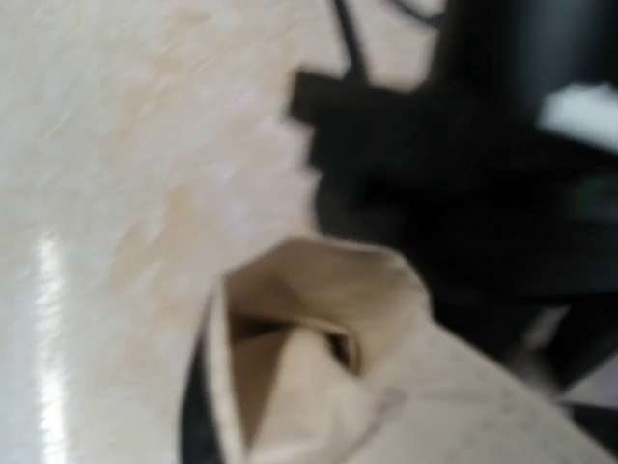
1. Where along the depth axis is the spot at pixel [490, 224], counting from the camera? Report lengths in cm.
8.5 cm
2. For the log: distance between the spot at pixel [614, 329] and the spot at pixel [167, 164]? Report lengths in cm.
16.4 cm
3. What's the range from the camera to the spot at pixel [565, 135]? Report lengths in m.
0.076 m
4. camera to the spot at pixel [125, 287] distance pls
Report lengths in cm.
16.8 cm
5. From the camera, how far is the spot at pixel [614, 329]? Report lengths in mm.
103 mm
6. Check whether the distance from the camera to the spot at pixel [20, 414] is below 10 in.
Yep
